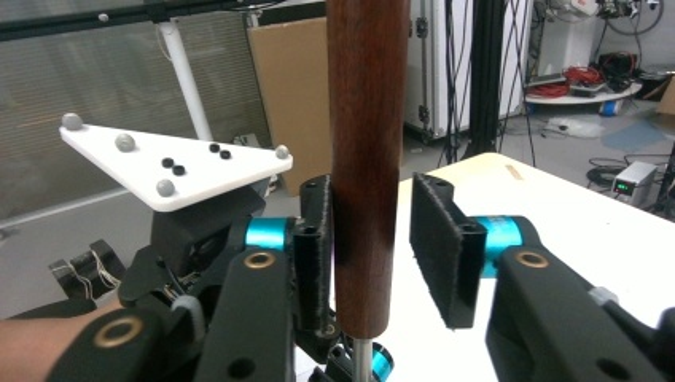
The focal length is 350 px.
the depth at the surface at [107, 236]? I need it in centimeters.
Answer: Approximately 195.3 centimeters.
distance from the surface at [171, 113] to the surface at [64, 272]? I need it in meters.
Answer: Approximately 1.346 meters.
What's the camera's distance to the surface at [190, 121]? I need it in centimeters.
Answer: Approximately 244.0 centimeters.
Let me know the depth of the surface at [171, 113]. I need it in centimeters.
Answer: Approximately 238.1 centimeters.
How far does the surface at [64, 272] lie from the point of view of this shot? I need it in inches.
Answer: Approximately 52.9 inches.
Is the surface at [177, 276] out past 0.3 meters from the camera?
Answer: Nope.
